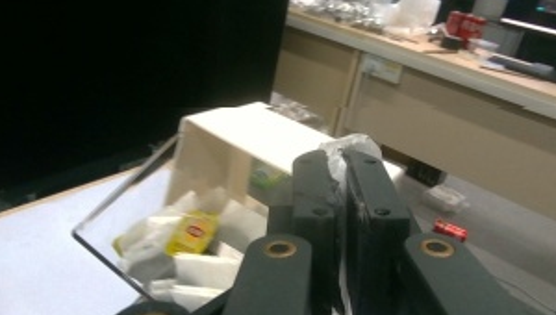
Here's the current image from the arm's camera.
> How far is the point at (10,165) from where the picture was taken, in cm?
About 95.6 cm.
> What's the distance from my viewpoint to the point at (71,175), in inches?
About 42.5 in.
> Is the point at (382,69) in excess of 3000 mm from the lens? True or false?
False.
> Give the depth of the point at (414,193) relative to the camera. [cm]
About 200.8 cm.
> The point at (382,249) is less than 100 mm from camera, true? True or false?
True.
